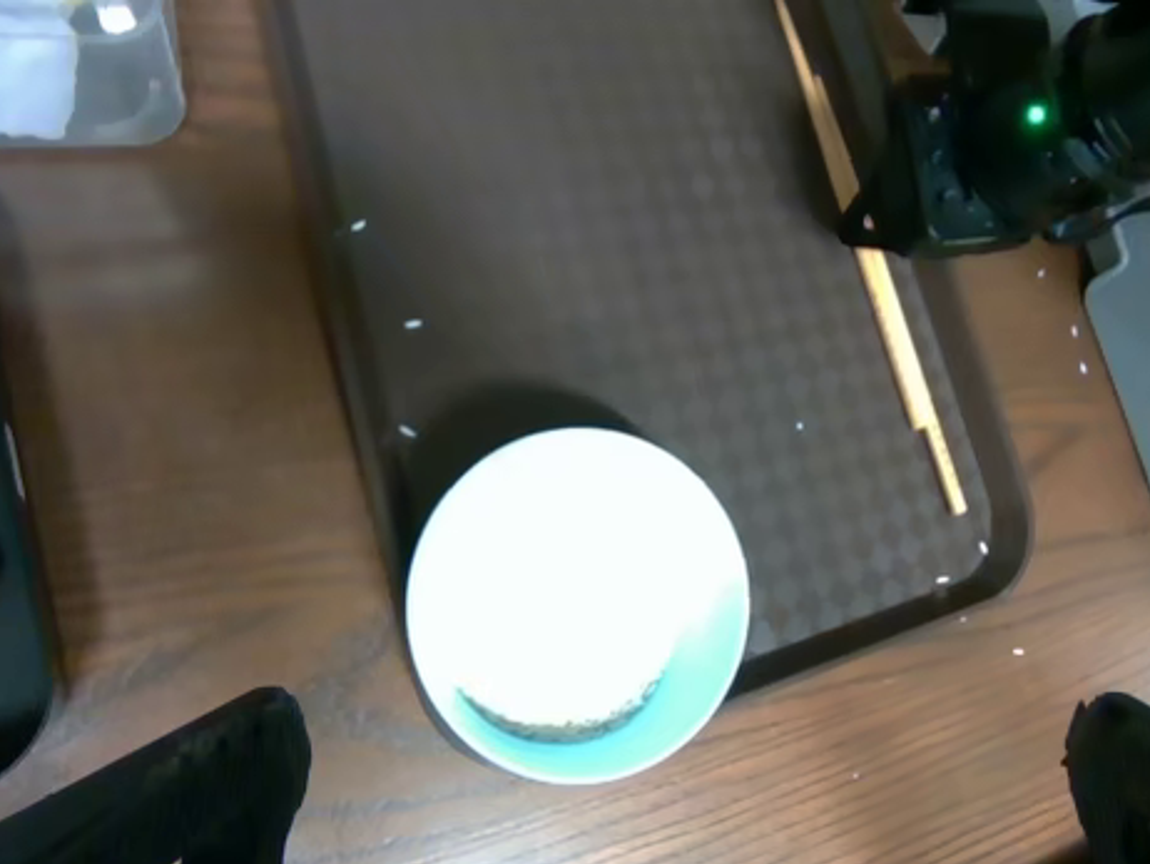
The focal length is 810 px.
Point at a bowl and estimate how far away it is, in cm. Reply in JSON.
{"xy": [581, 526], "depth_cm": 31.4}
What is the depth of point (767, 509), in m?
0.36
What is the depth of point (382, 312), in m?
0.32
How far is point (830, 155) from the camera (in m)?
0.42
